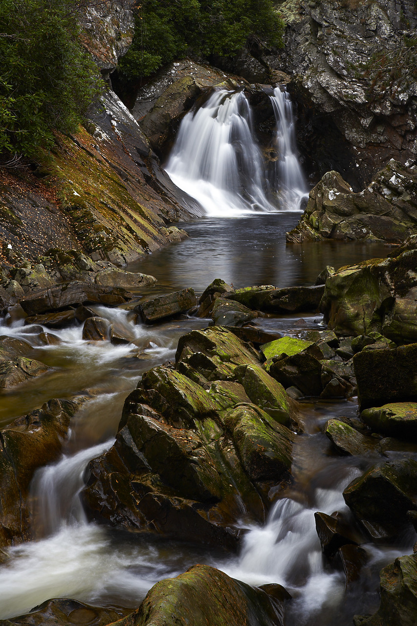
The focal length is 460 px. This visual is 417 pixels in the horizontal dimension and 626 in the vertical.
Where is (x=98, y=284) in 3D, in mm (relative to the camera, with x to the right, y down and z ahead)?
(-2567, -670, 10727)

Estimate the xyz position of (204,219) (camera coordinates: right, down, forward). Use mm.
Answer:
(-237, -5042, 24641)

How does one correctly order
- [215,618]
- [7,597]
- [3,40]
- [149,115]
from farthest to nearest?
[149,115], [3,40], [7,597], [215,618]

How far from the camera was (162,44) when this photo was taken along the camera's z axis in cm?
3019

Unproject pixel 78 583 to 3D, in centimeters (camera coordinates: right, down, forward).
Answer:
(-102, 213, 360)

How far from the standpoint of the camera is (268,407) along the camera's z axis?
507 centimetres

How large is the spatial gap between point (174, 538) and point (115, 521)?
0.61m

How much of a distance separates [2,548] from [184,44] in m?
34.8

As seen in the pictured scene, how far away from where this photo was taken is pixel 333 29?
101 ft

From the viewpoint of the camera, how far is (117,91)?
30031 mm

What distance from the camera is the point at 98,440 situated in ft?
17.3

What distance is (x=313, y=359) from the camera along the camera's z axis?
5789 millimetres

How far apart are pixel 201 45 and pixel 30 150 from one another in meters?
26.0

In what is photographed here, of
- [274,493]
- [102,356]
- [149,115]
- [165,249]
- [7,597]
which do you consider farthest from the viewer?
[149,115]

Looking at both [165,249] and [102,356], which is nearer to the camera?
[102,356]

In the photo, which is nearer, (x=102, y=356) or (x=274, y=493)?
(x=274, y=493)

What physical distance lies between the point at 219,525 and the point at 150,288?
8.15 metres

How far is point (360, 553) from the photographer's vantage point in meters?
3.46

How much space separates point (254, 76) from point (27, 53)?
27664 mm

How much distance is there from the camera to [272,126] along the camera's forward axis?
32.1 meters

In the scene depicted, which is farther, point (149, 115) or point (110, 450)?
point (149, 115)

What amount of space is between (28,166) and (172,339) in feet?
30.4

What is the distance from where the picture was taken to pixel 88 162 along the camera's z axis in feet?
57.6
